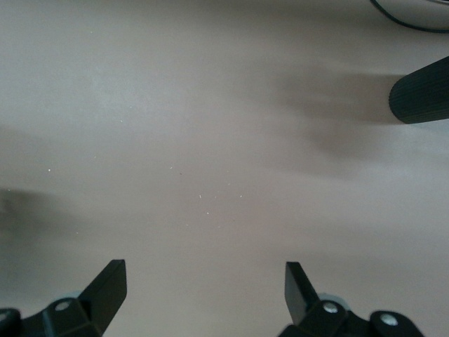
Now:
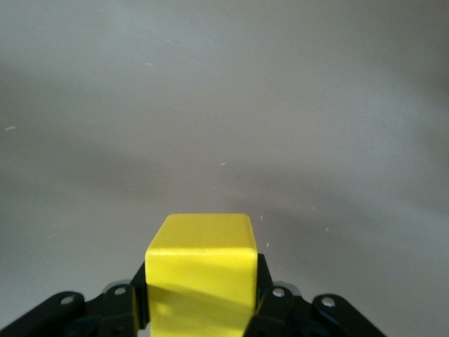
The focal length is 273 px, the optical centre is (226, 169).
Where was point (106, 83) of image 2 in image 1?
[103, 135]
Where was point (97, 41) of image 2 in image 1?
[96, 114]
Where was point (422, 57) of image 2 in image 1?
[264, 91]
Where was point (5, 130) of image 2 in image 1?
[50, 170]
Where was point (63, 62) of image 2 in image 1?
[79, 128]
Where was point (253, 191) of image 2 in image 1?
[192, 180]
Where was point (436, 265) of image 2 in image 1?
[312, 207]
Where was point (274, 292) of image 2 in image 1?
on the gripper
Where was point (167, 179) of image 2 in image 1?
[142, 182]
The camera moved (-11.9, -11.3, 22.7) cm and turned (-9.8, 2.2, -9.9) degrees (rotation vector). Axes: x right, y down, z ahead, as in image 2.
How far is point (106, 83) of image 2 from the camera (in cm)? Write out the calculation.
In image 1: (103, 135)
Lens distortion: small
Without the rotation = (103, 135) rotated by (9.8, -2.2, 9.9) degrees = (97, 62)
Shift in y = 62 - 83 = -21 px
Pixels from centre = 62 - 169 = -107 px
Depth = (focal length * move down - pixels from centre * move ahead) / shift = (273 * (-11.3) - (-107) * 22.7) / (-21) = (-3084.9 - (-2428.9)) / (-21) = -656 / (-21) = 31.2 cm
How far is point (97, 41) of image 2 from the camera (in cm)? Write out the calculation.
In image 1: (96, 114)
Lens distortion: small
Without the rotation = (96, 114) rotated by (9.8, -2.2, 9.9) degrees = (91, 37)
Shift in x = 91 - 97 = -6 px, too small to triangulate
Estimated depth: about 29.8 cm
